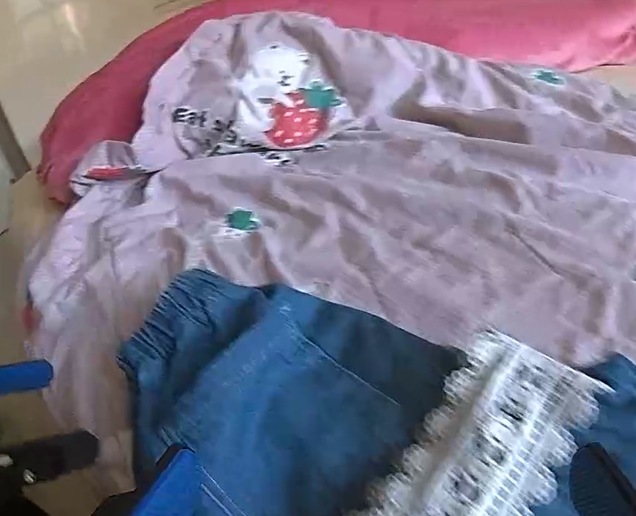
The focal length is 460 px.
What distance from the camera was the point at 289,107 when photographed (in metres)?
0.532

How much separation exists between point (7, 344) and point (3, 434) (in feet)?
1.497

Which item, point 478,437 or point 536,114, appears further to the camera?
point 536,114

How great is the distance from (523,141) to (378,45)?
0.231 meters

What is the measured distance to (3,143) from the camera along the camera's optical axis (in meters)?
1.962

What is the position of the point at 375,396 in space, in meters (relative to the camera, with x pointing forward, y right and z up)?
(0.222, 0.028, -0.069)

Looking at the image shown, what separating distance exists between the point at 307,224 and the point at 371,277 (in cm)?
10.2

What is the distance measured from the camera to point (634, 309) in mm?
239

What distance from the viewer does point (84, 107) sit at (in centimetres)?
62.9

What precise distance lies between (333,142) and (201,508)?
1.375 ft

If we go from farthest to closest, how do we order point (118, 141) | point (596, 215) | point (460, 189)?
point (118, 141)
point (460, 189)
point (596, 215)

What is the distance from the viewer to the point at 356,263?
342 millimetres

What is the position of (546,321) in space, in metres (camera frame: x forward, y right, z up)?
(0.254, 0.139, -0.036)

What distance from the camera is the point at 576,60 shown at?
66.2 cm

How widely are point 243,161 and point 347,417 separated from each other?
36.6cm

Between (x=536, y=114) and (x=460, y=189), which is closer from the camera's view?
(x=460, y=189)

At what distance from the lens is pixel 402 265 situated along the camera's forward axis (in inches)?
12.87

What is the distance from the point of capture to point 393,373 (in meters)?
0.226

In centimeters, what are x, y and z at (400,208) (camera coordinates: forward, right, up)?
(38.2, 6.8, 4.2)

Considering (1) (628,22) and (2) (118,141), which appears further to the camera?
(1) (628,22)

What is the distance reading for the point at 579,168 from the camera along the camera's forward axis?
1.184 feet

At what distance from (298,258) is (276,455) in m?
0.182

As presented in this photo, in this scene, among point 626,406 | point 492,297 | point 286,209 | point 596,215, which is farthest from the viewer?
point 286,209
